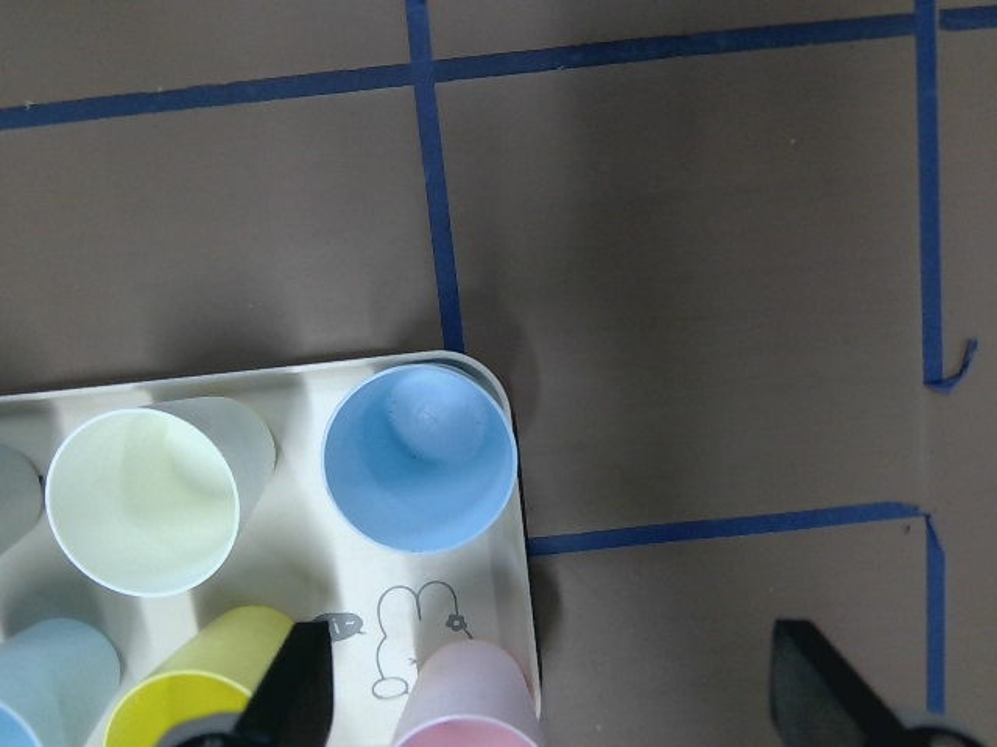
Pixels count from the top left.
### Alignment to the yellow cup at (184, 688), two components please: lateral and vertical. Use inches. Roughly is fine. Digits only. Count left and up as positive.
(6, -4)

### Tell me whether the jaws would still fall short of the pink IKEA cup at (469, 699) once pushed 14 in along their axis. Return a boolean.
false

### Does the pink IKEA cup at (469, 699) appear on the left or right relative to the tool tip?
left

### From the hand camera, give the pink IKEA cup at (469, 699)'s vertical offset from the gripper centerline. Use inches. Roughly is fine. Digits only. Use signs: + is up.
-4

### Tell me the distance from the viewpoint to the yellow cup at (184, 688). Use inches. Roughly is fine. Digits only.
14

